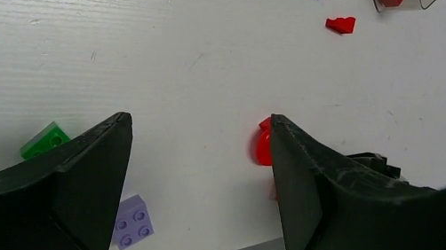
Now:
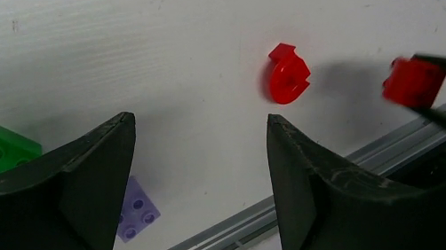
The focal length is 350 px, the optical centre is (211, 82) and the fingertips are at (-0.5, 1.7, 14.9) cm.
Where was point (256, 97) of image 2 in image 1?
[244, 156]
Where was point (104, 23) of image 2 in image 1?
[150, 70]
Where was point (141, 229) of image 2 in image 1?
[137, 240]
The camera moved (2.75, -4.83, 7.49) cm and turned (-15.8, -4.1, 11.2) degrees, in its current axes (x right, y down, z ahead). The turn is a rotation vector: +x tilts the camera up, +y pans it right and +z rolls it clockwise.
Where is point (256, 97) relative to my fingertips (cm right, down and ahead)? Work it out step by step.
Match in image 1: (244, 156)
Lens distortion: small
Without the rotation = (244, 156) rotated by (15.8, 4.1, -11.2) degrees = (273, 49)
Parallax in y = 49 - 97 = -48 px
Pixels from centre = 49 - 82 = -33 px
Depth = (focal length * move down - pixels from centre * move ahead) / parallax = (350 * (-4.83) - (-33) * 7.49) / (-48) = (-1690.5 - (-247.17)) / (-48) = -1443.33 / (-48) = 30.1 cm
Right of the camera = (x - centre x) * depth / focal length = (256 - 211) * 30.1 / 350 = 3.9 cm
Down from the camera = (y - centre y) * depth / focal length = (97 - 82) * 30.1 / 350 = 1.3 cm
From the fingertips = (right, down, depth) - fingertips = (3.9, 1.3, 30.1) - (-0.5, 1.7, 14.9) = (4.4, -0.4, 15.2) cm
Between the fingers? no
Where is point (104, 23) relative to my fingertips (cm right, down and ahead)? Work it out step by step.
Match in image 1: (150, 70)
Lens distortion: small
Without the rotation = (150, 70) rotated by (15.8, 4.1, -11.2) degrees = (163, -19)
Parallax in x = 163 - 104 = 59 px
Pixels from centre = 163 - 211 = -48 px
Depth = (focal length * move right - pixels from centre * move ahead) / parallax = (350 * 2.75 - (-48) * 7.49) / 59 = (962.5 - (-359.52)) / 59 = 1322.02 / 59 = 22.4 cm
Right of the camera = (x - centre x) * depth / focal length = (104 - 211) * 22.4 / 350 = -6.8 cm
Down from the camera = (y - centre y) * depth / focal length = (23 - 82) * 22.4 / 350 = -3.8 cm
From the fingertips = (right, down, depth) - fingertips = (-6.8, -3.8, 22.4) - (-0.5, 1.7, 14.9) = (-6.3, -5.5, 7.5) cm
Between the fingers? no
